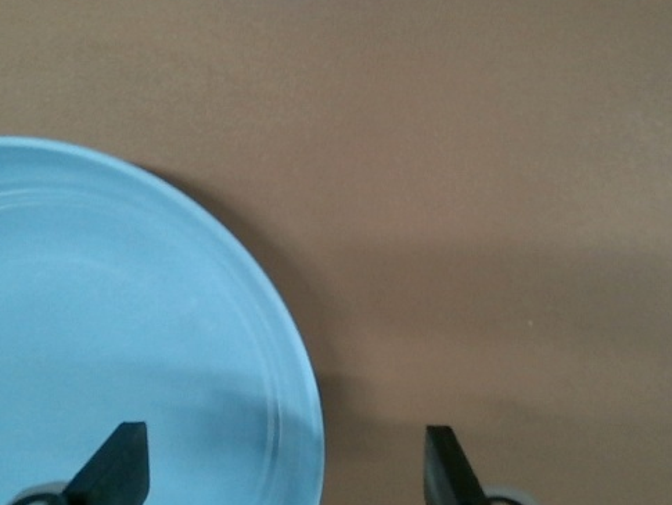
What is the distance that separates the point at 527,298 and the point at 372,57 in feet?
0.32

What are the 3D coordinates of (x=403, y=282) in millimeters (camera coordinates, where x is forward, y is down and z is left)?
(189, 10, -24)

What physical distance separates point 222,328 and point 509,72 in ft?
0.43

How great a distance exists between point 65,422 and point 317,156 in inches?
5.22

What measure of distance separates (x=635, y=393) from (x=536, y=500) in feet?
0.17

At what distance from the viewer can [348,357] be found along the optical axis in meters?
0.19

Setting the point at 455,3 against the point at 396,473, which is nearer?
the point at 455,3

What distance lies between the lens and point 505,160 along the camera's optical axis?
0.600 ft

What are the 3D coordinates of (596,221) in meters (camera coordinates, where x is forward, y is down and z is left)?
(0.184, -0.011, -0.089)

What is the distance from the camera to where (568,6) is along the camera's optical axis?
0.18m

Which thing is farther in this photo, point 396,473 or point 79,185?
point 396,473

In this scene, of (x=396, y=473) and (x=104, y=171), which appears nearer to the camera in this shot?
(x=104, y=171)

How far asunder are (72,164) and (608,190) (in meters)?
0.18

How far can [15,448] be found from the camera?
0.637ft

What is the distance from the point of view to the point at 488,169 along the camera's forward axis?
18.3 cm

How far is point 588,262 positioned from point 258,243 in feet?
0.38

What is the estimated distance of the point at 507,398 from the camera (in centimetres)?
19.3

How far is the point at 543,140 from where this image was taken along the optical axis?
182 mm

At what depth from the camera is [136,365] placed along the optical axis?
0.19 meters

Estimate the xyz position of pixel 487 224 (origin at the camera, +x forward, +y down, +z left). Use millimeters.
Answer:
(186, -10, -52)

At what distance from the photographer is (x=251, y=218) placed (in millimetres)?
188
